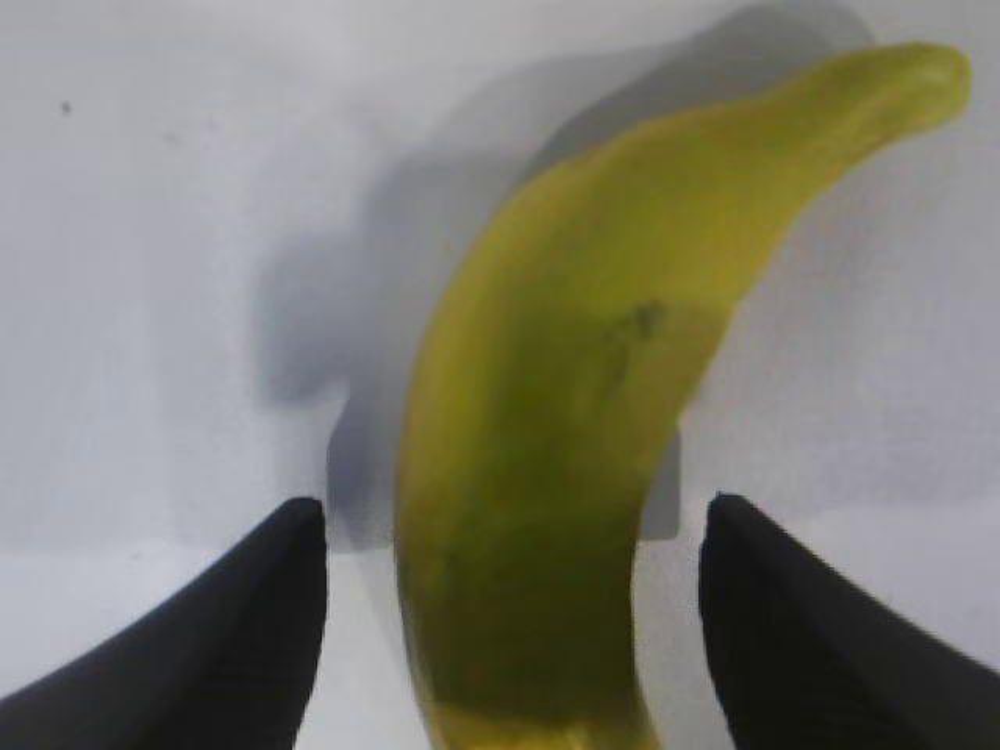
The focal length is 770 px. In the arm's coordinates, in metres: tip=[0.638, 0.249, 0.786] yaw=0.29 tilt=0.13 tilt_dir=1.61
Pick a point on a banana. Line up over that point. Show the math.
Banana: at (547, 467)
Where the gripper would land: (514, 553)
Gap right in the picture ≈ 0.002 m
Gap up in the picture ≈ 0.024 m
Picture right, in the arm's axes = (cos(yaw), sin(yaw)) = (cos(0.29), sin(0.29)) = (0.958, 0.286)
Picture up, in the arm's axes = (-sin(yaw), cos(yaw)) = (-0.286, 0.958)
Move = gap right × picture right + gap up × picture up = 0.002 × (0.958, 0.286) + 0.024 × (-0.286, 0.958) = (-0.005, 0.024) m
Target = tip + move = (0.638, 0.249) + (-0.005, 0.024) = (0.633, 0.273) m
Distance to move = √((-0.005)² + 0.024²) = 0.025 m
Lined up before the move (within 0.02 m)? 0.025 ≥ 0.02, so no
